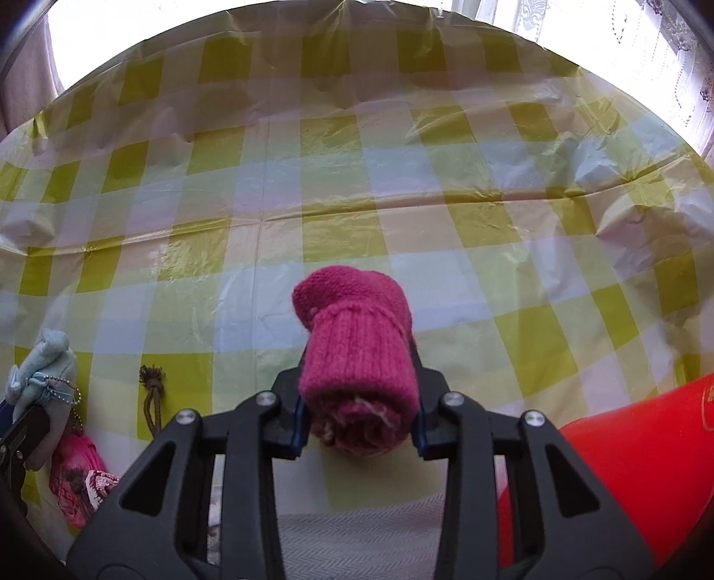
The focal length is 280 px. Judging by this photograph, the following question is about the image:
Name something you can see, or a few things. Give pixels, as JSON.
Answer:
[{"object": "pale herringbone cloth", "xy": [357, 536]}]

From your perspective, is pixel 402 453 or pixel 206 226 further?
pixel 206 226

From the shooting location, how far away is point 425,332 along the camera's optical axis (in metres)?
0.151

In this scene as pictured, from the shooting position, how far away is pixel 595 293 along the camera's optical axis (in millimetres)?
172

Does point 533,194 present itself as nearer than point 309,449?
No

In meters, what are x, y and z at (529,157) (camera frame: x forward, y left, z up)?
(0.220, -0.170, 0.122)

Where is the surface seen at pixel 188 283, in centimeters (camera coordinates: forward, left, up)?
(16.1, 11.8, -0.3)

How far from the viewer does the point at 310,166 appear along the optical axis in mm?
219

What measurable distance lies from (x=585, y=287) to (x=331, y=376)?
8.80 inches

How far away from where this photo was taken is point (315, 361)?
7.8 centimetres

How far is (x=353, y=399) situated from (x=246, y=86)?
0.299 m

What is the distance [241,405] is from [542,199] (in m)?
0.278

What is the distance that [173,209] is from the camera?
0.632 feet

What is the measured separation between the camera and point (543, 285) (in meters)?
0.173

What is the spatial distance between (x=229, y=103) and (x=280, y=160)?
0.334ft

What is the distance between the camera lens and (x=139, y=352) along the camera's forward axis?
13.0cm

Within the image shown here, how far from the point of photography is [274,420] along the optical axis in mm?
73

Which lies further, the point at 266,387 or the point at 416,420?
the point at 266,387
